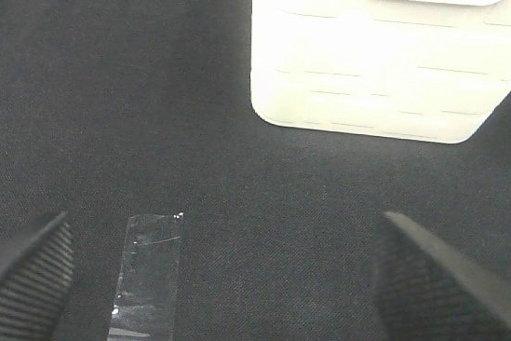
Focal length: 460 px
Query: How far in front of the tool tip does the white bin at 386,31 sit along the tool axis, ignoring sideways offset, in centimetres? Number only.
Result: 22.0
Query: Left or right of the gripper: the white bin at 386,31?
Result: right
